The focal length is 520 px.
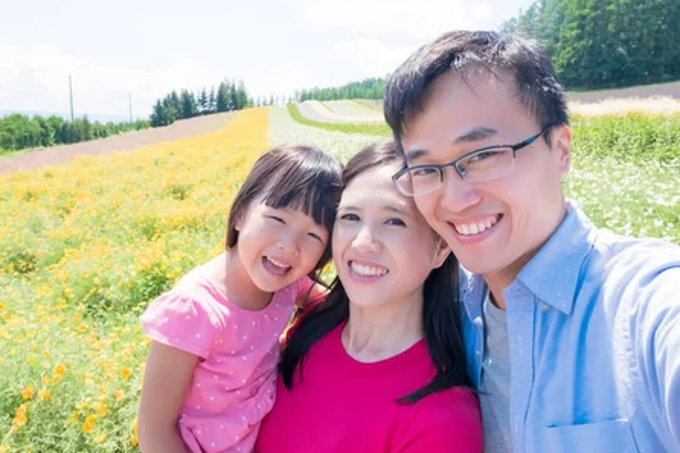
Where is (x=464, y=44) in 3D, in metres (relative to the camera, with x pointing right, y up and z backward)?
(0.30, 0.43, -1.24)

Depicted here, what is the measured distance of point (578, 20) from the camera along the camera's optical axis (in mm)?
51798

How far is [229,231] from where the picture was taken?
1.96 m

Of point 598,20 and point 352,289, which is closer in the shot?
point 352,289

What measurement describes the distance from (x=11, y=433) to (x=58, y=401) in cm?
26

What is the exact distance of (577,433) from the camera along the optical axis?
1.00 m

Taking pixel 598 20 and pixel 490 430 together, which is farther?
pixel 598 20

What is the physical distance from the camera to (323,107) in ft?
228

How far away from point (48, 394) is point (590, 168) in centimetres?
1044

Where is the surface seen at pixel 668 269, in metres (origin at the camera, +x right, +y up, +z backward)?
(0.62, -0.08, -1.00)

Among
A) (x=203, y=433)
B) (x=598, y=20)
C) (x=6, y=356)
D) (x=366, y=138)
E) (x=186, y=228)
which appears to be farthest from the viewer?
(x=598, y=20)

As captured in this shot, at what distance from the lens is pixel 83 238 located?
6.61 m

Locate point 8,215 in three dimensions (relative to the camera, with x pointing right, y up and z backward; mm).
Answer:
(-5326, 173, -8149)

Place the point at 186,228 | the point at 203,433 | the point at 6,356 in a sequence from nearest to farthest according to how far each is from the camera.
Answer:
the point at 203,433 → the point at 6,356 → the point at 186,228

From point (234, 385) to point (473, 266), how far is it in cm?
85

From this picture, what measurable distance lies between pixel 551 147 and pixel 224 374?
45.3 inches

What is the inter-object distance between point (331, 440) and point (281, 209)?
716mm

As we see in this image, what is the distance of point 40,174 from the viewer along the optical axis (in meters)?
12.9

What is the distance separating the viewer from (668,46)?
4881 centimetres

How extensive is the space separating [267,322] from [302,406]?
14.0 inches

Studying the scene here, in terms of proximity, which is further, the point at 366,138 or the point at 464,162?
the point at 366,138

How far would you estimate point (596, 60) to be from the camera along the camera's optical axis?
50756mm

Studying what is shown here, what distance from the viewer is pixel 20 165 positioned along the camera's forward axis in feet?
59.6
